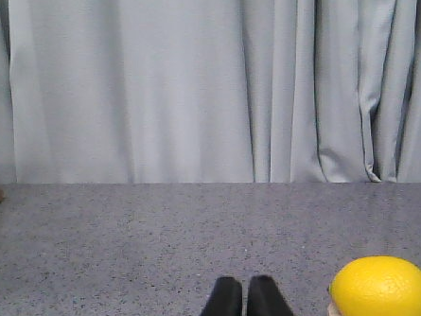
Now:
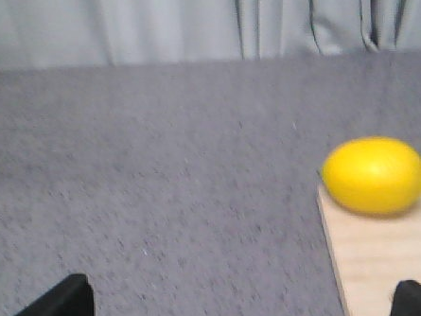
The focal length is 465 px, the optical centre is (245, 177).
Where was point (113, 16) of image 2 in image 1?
[140, 141]
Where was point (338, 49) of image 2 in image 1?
[343, 179]
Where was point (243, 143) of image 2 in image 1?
[254, 260]
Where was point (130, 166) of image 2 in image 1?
[143, 277]
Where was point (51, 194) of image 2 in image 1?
[64, 301]
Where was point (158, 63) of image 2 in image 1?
[176, 184]
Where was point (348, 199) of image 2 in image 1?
out of view
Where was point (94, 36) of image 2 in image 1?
[120, 157]
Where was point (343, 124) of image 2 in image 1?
[351, 247]
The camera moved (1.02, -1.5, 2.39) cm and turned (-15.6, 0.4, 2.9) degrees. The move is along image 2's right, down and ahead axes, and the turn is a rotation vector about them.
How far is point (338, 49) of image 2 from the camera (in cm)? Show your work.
In image 1: (343, 179)
Lens distortion: small
With the camera's turn undone = (343, 179) rotated by (15.6, -0.4, -2.9) degrees = (340, 44)
Parallax in y = 44 − 49 = -5 px, too small to triangulate
Depth by eye ≈ 70.7 cm
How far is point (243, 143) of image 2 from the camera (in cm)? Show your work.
In image 1: (254, 260)
Lens distortion: small
With the camera's turn undone = (254, 260) rotated by (15.6, -0.4, -2.9) degrees = (252, 132)
Parallax in y = 132 − 143 = -11 px
Pixels from centre = 132 − 177 = -45 px
Depth = (focal length × move down − pixels from centre × move ahead) / parallax = (465 × (-1.5) − (-45) × 2.39) / (-11) = (-697.5 − (-107.55)) / (-11) = -589.95 / (-11) = 53.6 cm
